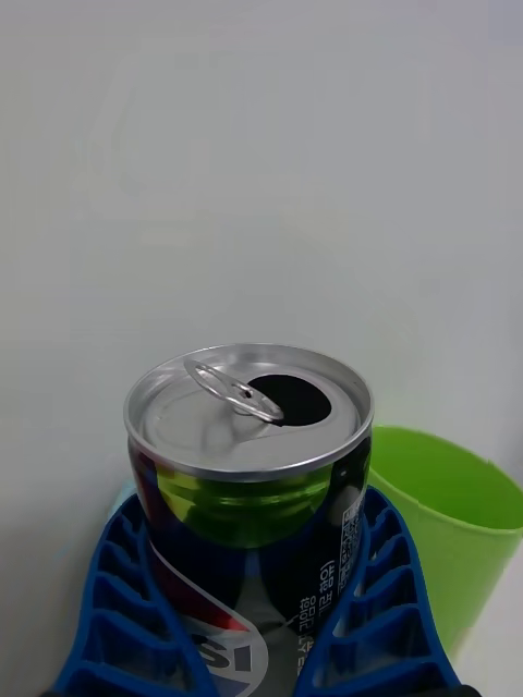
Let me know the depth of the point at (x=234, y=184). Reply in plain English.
Looks like 27.5 centimetres.
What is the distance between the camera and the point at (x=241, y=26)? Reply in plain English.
24.1 centimetres or so.
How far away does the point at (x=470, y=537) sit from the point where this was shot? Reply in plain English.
It's roughly 34.1 centimetres from the lens.
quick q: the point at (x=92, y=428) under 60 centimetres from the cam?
yes
